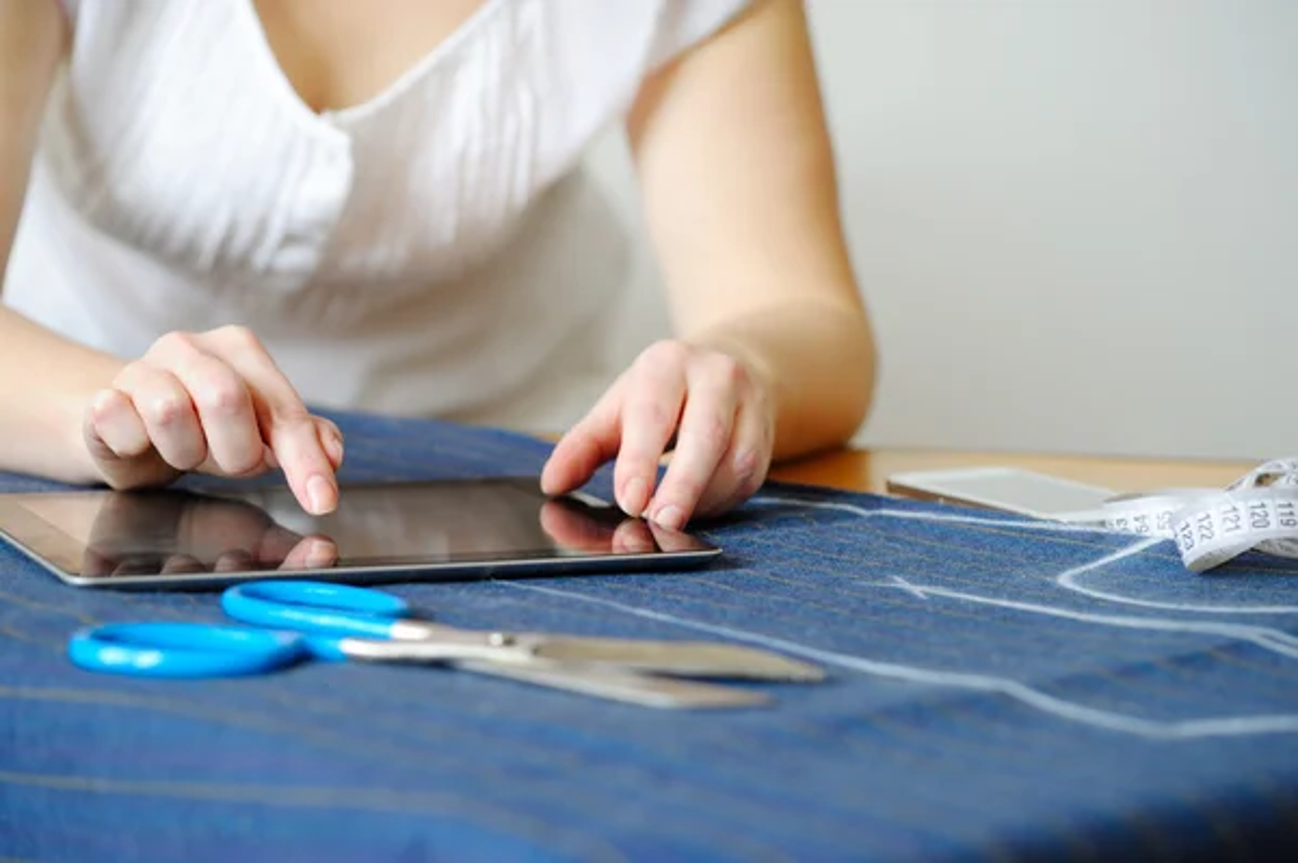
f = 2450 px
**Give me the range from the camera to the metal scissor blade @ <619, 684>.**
Its depth is about 67.2 cm.

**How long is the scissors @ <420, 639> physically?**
Somewhere around 21.3 cm.

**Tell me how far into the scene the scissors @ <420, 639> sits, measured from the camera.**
Somewhere near 71.6 cm.

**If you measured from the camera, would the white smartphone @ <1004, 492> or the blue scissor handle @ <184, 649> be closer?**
The blue scissor handle is the nearer one.

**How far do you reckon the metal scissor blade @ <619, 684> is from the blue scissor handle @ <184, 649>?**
13.5 cm or so.

